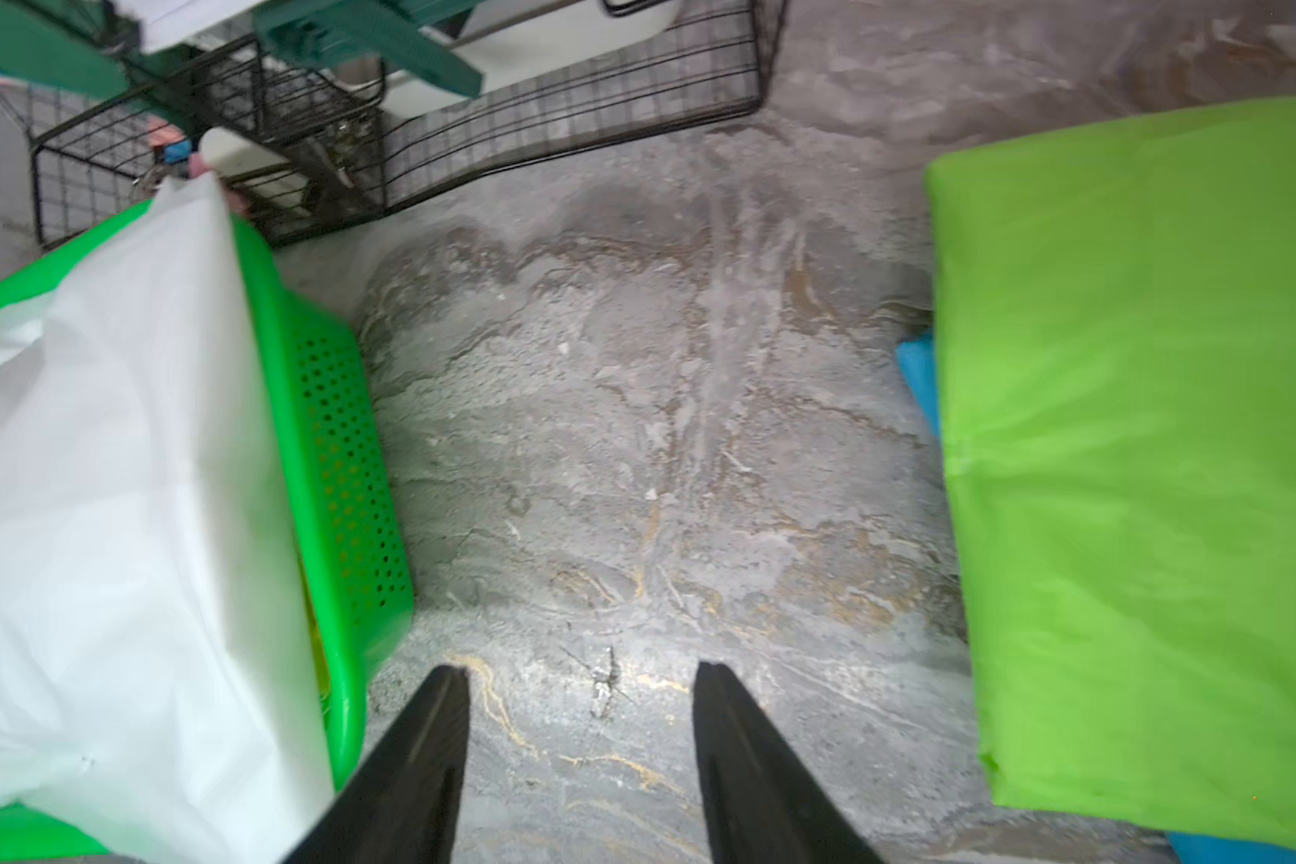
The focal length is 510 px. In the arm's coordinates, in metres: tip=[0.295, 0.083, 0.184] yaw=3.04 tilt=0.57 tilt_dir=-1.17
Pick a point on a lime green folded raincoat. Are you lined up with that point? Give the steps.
Lime green folded raincoat: at (1153, 464)
Where the gripper would land: (696, 518)
Gap right in the image ≈ 0.153 m
Gap up in the image ≈ 0.036 m
Image right, in the arm's axes = (cos(yaw), sin(yaw)) = (cos(3.04), sin(3.04)) = (-0.995, 0.101)
Image up, in the arm's axes = (-sin(yaw), cos(yaw)) = (-0.101, -0.995)
Move = gap right × image right + gap up × image up = 0.153 × (-0.995, 0.101) + 0.036 × (-0.101, -0.995) = (-0.156, -0.020) m
Goal = tip + move = (0.295, 0.083) + (-0.156, -0.020) = (0.139, 0.063) m
Distance to move = √((-0.156)² + (-0.020)²) = 0.157 m
Lined up (within 0.02 m)? 0.157 ≥ 0.02, so no
